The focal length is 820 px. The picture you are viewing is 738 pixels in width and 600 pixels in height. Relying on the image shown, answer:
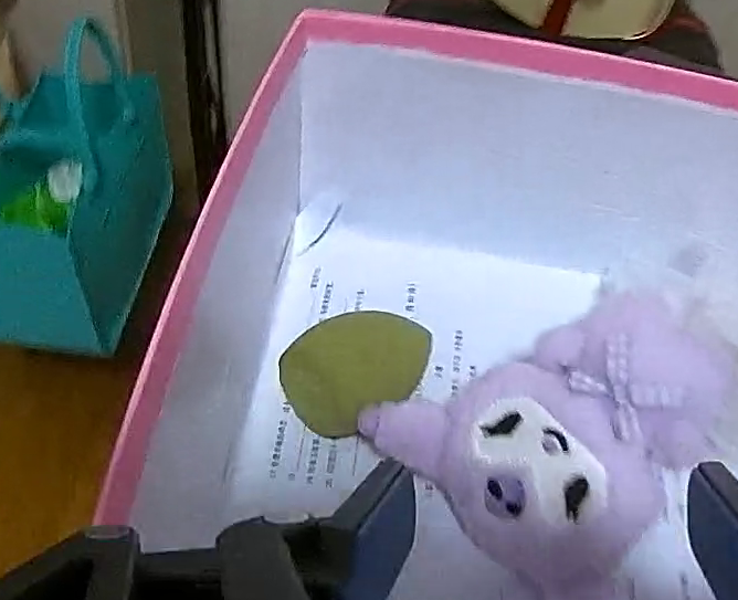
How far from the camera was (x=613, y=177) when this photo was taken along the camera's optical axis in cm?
30.6

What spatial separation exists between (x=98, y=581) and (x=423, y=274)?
26.6cm

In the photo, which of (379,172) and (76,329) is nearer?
(379,172)

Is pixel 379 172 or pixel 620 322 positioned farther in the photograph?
pixel 379 172

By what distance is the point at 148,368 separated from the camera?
18.3 cm

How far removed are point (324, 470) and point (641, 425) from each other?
108 mm

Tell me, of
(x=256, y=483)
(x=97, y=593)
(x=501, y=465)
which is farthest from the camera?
(x=256, y=483)

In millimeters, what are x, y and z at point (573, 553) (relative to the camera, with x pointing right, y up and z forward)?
(59, -76, 234)

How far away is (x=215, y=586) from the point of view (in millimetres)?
94

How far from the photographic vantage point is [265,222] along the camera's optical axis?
280mm

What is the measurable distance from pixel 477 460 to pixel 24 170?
31.84 inches

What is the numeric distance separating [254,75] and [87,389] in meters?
0.468

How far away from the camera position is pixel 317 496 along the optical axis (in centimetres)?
27.3

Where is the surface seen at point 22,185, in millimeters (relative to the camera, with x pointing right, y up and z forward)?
(-411, 129, 902)

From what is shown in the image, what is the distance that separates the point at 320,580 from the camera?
4.11 inches

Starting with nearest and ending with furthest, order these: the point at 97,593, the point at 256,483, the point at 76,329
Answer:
1. the point at 97,593
2. the point at 256,483
3. the point at 76,329

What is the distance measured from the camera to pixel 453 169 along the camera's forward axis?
31.7 cm

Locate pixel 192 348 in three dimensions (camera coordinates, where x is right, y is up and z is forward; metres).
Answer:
(-0.045, -0.012, 0.208)

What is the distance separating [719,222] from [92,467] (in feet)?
2.928

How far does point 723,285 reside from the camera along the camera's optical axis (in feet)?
0.952

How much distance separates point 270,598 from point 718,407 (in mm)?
204

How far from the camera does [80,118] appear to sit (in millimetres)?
785
